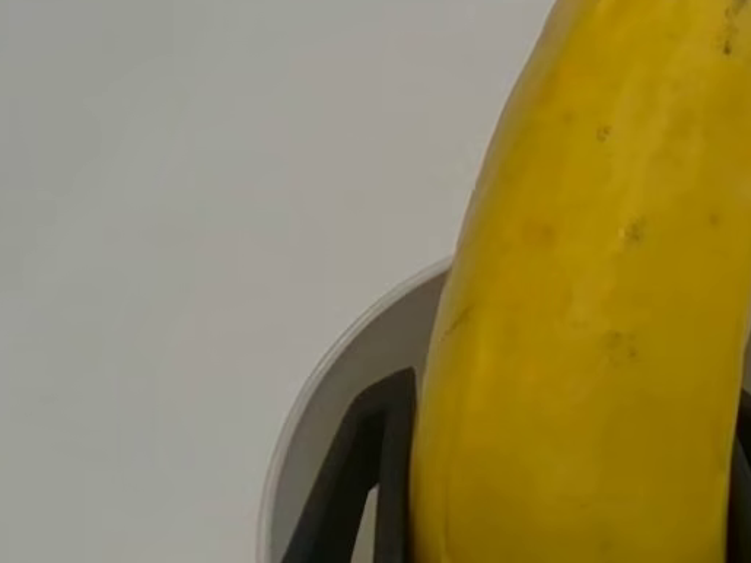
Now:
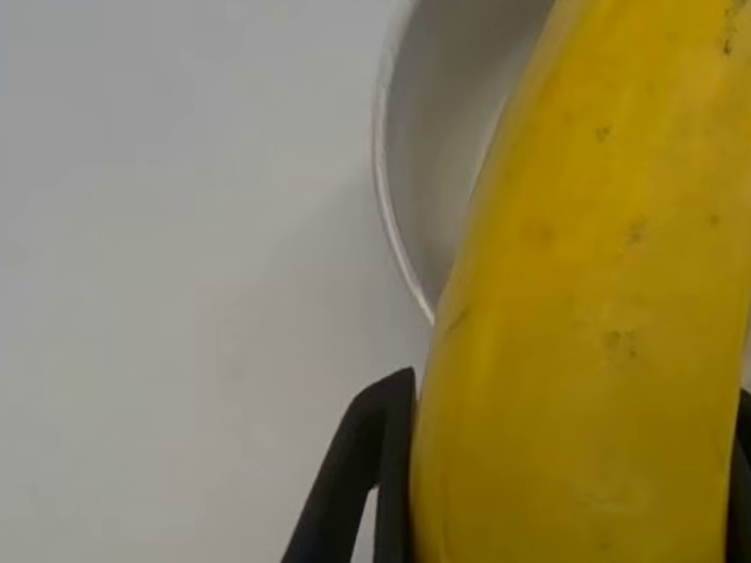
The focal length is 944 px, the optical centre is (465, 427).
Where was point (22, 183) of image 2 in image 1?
out of view
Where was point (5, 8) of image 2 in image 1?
out of view
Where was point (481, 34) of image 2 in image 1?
hidden
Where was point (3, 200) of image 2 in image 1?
out of view
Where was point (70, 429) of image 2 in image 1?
out of view
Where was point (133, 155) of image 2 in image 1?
out of view
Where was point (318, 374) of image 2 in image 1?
out of view
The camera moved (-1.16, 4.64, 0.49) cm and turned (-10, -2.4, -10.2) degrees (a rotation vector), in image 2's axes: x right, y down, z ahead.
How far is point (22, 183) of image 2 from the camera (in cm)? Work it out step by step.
Same point in image 1: out of view, so can't triangulate
Depth by eye ~ 23.4 cm
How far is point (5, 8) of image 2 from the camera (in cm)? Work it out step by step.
Same point in image 1: out of view, so can't triangulate
Depth by eye ~ 23.2 cm
